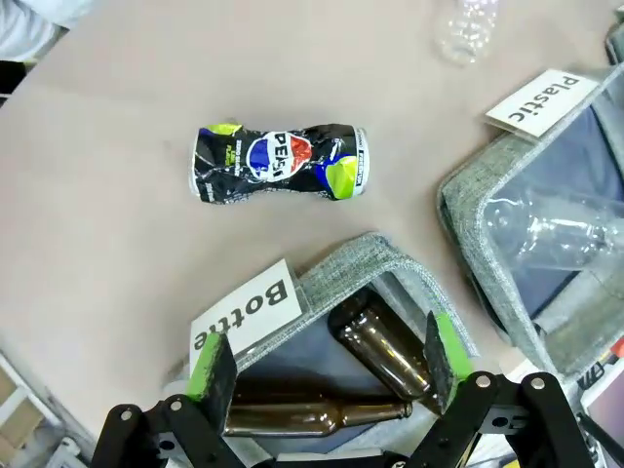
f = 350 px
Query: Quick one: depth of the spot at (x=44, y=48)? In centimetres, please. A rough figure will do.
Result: 24 centimetres
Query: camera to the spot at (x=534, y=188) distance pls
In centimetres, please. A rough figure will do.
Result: 32 centimetres
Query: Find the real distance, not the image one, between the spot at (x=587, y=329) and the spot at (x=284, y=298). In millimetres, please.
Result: 319 millimetres
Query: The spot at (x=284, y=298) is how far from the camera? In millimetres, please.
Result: 264 millimetres
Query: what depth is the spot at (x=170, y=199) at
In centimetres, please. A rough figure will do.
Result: 29 centimetres
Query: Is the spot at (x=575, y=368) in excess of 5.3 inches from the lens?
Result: yes
